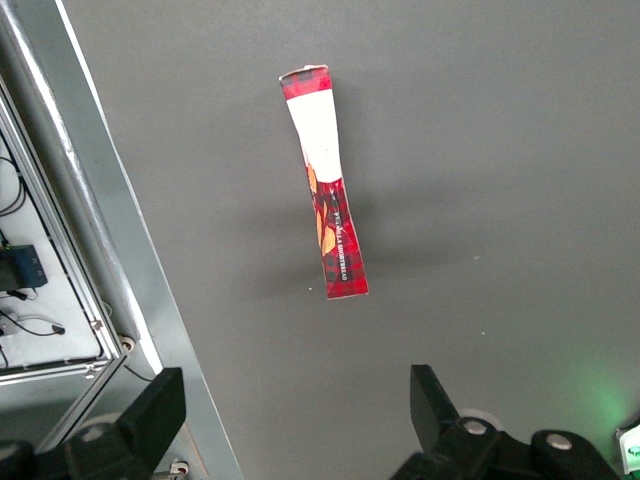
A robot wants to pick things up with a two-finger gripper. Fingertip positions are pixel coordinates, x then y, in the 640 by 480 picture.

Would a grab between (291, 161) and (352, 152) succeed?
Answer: Yes

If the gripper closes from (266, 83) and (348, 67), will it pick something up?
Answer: No

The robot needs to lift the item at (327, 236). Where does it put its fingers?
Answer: [[300, 195], [356, 185]]

